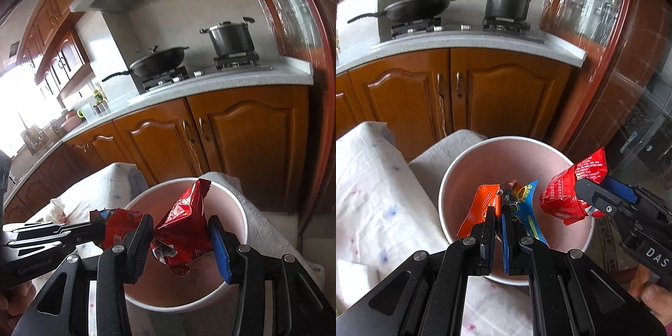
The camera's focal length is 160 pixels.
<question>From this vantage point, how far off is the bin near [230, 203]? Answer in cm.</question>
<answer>Estimated at 20.7 cm.</answer>
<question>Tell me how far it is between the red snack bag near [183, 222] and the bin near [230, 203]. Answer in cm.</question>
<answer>Looks like 12.7 cm.</answer>
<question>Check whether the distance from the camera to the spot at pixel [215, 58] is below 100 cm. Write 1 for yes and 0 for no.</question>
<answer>1</answer>
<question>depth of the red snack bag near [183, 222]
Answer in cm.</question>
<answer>Somewhere near 10.6 cm.</answer>
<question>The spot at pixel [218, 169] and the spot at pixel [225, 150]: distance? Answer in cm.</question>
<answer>roughly 11.8 cm</answer>
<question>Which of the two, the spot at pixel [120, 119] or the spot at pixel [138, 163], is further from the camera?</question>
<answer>Farther: the spot at pixel [138, 163]</answer>
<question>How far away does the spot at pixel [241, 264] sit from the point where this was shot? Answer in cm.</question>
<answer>Maybe 6.4 cm.</answer>
